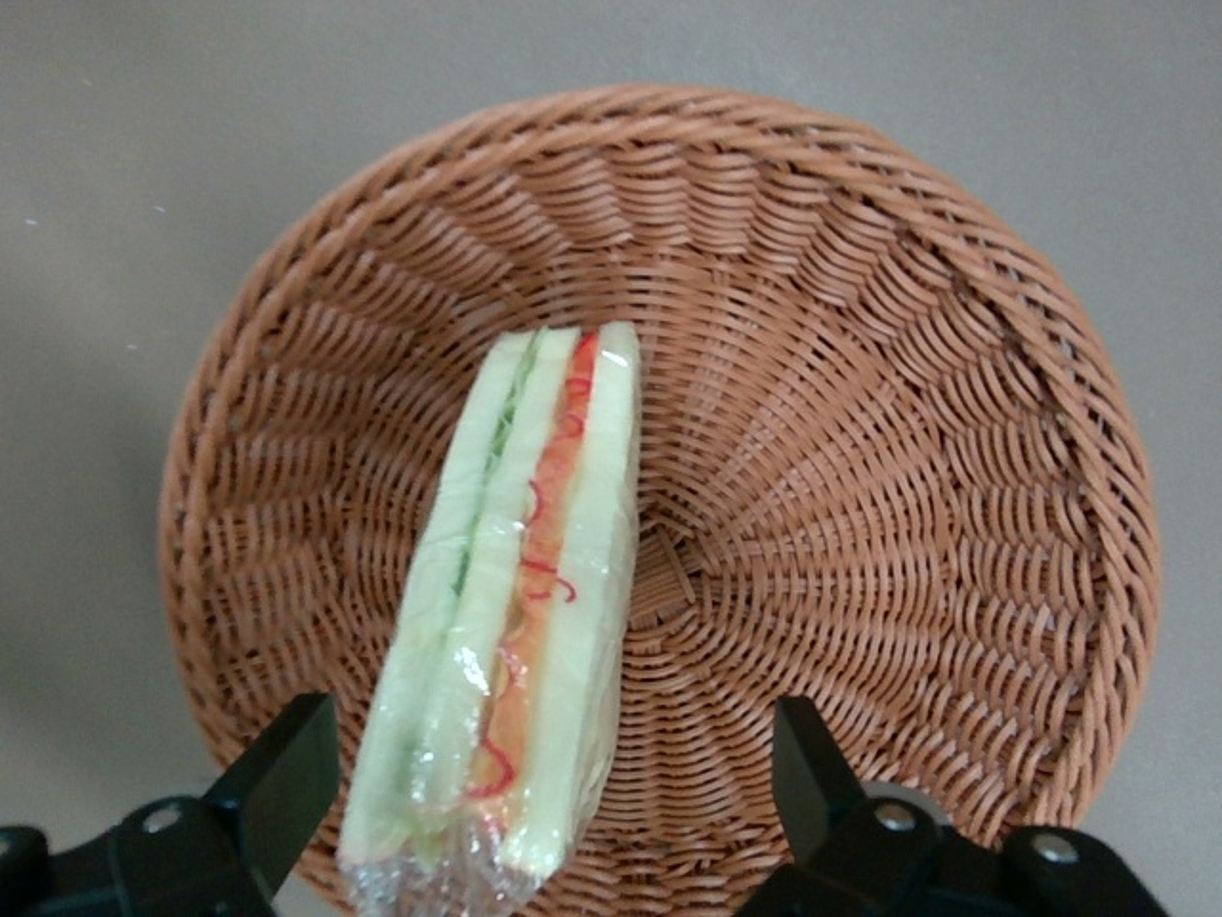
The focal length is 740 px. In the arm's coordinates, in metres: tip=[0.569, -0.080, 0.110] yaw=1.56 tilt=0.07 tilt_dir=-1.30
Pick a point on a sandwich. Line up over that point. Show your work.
Sandwich: at (524, 591)
Going straight down, the gripper lands at: (561, 705)
Gap right in the image: about -0.010 m
Gap up in the image: about 0.022 m
Image right, in the arm's axes = (cos(yaw), sin(yaw)) = (cos(1.56), sin(1.56)) = (0.011, 1.000)
Image up, in the arm's axes = (-sin(yaw), cos(yaw)) = (-1.000, 0.011)
Move = gap right * image right + gap up * image up = -0.010 * (0.011, 1.000) + 0.022 * (-1.000, 0.011) = (-0.022, -0.010) m
Target = tip + move = (0.569, -0.080) + (-0.022, -0.010) = (0.547, -0.090) m
Distance to move = sqrt((-0.022)^2 + (-0.010)^2) = 0.024 m
Lined up to begin with (within 0.02 m)? 0.024 >= 0.02, so no
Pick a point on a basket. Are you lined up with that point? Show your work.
Basket: at (898, 480)
Going straight down, the gripper lands at: (561, 705)
Gap right in the image: about 0.101 m
Gap up in the image: about 0.031 m
Image right, in the arm's axes = (cos(yaw), sin(yaw)) = (cos(1.56), sin(1.56)) = (0.011, 1.000)
Image up, in the arm's axes = (-sin(yaw), cos(yaw)) = (-1.000, 0.011)
Move = gap right * image right + gap up * image up = 0.101 * (0.011, 1.000) + 0.031 * (-1.000, 0.011) = (-0.030, 0.101) m
Target = tip + move = (0.569, -0.080) + (-0.030, 0.101) = (0.539, 0.021) m
Distance to move = sqrt((-0.030)^2 + 0.101^2) = 0.105 m
Lined up (within 0.02 m)? 0.105 >= 0.02, so no
